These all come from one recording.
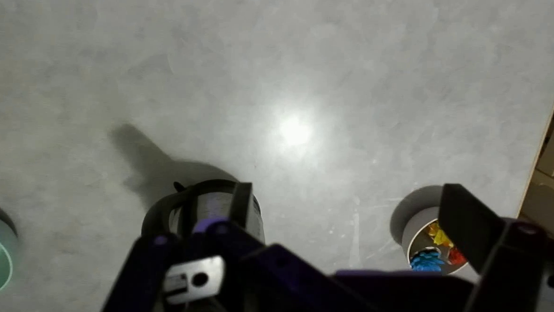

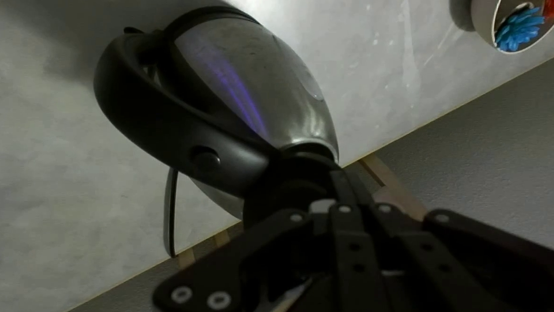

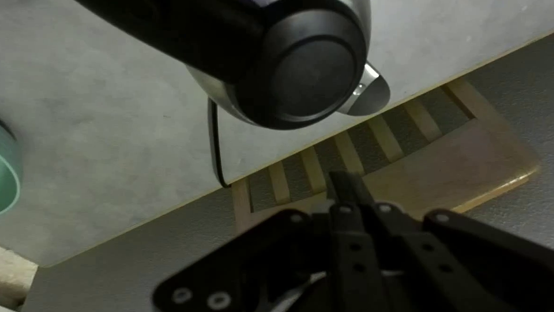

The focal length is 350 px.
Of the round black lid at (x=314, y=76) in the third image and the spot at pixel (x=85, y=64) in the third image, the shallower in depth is the round black lid at (x=314, y=76) in the third image.
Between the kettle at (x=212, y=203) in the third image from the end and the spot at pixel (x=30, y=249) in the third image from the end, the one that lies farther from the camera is the spot at pixel (x=30, y=249) in the third image from the end.
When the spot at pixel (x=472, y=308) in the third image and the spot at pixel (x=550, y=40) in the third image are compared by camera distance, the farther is the spot at pixel (x=550, y=40) in the third image.
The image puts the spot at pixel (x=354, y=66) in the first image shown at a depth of 56.8cm.
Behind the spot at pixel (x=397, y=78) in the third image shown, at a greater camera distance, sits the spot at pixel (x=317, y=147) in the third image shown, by 9.1cm.
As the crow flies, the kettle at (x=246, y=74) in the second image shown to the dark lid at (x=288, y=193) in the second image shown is 11.0cm.
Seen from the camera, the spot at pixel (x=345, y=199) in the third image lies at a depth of 13.7cm.
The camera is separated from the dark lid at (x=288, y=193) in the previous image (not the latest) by 21.3cm.
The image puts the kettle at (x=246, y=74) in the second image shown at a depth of 27.3cm.
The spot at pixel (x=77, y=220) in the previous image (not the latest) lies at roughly 46.7cm from the camera.
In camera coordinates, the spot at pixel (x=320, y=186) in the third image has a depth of 56.5cm.
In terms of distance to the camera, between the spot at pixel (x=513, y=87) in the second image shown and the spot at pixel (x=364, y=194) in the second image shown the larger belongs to the spot at pixel (x=513, y=87) in the second image shown.
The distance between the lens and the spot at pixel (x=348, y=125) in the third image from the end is 61.0cm.
